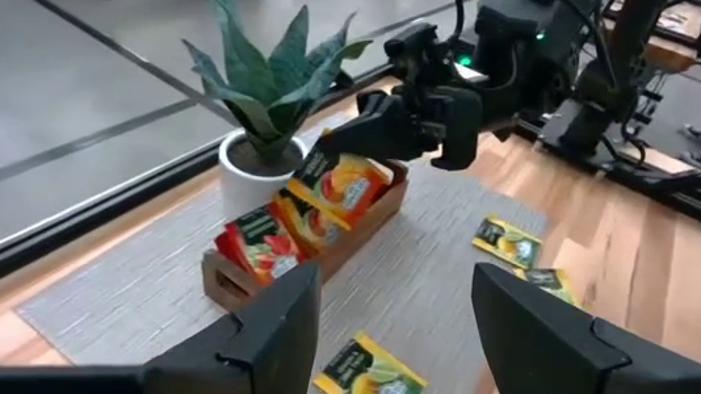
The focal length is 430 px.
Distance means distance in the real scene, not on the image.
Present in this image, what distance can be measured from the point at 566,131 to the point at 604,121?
0.060 m

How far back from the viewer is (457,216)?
548mm

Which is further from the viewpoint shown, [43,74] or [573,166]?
[43,74]

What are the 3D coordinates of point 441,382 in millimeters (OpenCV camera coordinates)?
(82, 166, 370)

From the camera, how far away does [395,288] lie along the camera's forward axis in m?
0.443

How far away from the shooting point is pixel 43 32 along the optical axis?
8.633 ft

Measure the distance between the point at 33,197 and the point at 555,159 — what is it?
1802 mm

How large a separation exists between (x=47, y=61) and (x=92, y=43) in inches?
11.98

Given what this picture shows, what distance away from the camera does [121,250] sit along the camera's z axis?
16.86 inches

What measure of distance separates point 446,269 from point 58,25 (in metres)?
3.186

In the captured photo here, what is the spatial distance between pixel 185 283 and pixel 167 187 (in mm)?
141

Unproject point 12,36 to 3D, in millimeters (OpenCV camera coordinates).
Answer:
(-1950, -928, 2541)

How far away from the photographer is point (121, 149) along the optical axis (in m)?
1.928

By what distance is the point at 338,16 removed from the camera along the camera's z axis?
3.644m

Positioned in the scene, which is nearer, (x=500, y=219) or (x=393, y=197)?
(x=393, y=197)

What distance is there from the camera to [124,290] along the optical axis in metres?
0.394

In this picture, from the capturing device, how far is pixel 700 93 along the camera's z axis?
131.68 inches

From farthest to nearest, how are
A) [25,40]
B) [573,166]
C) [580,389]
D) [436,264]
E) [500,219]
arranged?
[25,40]
[573,166]
[500,219]
[436,264]
[580,389]

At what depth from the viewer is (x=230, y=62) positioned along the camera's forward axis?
0.389 metres

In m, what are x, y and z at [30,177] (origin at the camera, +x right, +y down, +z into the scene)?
(-1.257, -0.074, 1.711)

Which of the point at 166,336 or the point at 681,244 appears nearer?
the point at 166,336

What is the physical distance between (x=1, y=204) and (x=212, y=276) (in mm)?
1664

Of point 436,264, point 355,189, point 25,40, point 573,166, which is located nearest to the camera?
point 355,189
